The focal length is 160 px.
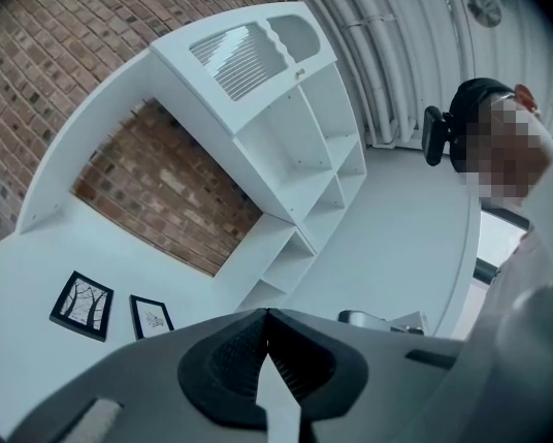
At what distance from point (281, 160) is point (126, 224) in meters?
0.768

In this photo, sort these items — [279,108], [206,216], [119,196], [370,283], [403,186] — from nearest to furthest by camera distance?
1. [119,196]
2. [279,108]
3. [206,216]
4. [370,283]
5. [403,186]

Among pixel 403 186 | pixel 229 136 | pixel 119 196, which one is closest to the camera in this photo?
pixel 229 136

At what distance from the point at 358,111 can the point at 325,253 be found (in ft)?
4.413

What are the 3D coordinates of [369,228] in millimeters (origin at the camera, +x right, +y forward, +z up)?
(700, 1093, -46)

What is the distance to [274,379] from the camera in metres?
0.398

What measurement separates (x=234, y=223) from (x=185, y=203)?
0.272 metres

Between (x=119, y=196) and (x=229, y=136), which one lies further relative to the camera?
(x=119, y=196)

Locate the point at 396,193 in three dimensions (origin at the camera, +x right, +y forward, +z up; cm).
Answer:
(99.9, 114.2, 24.3)

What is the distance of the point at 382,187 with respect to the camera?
1241 millimetres

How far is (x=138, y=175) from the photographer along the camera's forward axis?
46.0cm

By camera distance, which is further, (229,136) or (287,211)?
(287,211)

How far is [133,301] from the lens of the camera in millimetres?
286

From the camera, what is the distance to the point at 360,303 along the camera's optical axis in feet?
2.713

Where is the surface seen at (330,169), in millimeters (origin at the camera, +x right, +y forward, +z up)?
(256, 713, 245)

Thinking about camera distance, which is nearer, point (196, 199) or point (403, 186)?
point (196, 199)

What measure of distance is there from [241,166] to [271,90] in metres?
0.247

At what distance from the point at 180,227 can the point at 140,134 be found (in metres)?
0.413

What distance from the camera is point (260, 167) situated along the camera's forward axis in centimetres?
72.5

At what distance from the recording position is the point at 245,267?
64.8 centimetres

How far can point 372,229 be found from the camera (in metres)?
1.077

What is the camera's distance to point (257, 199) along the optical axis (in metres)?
0.694

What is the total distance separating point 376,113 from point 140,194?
1.778 metres
